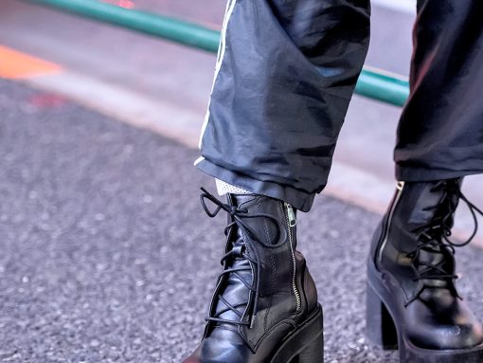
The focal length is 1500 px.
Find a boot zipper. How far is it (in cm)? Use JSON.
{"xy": [293, 252], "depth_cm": 168.2}
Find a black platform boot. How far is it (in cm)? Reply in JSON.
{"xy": [250, 332], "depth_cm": 164.5}
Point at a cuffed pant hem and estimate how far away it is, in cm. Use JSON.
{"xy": [452, 173], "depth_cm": 176.4}
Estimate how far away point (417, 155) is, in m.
1.779
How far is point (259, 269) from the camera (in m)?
1.650
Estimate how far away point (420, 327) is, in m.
1.766
